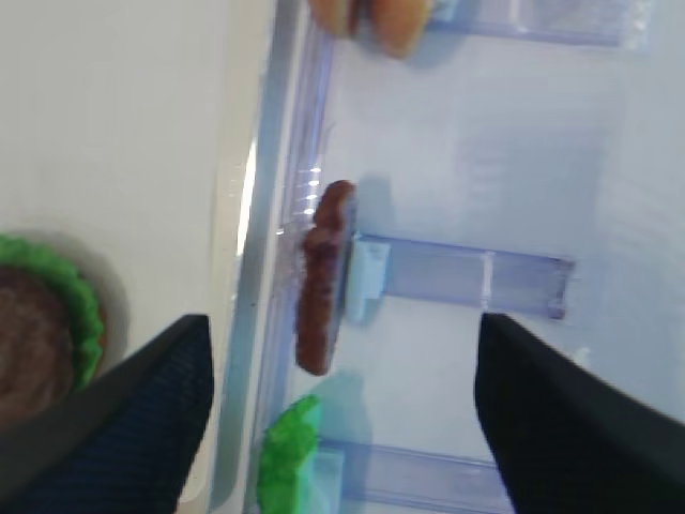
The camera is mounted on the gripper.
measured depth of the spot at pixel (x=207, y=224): 12.1 inches
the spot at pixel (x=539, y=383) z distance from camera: 3.5 inches
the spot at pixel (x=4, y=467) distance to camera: 2.4 inches
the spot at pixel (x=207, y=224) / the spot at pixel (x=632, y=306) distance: 9.7 inches
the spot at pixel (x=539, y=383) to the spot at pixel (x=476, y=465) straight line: 10.0 inches
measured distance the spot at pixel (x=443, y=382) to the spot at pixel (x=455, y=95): 6.5 inches
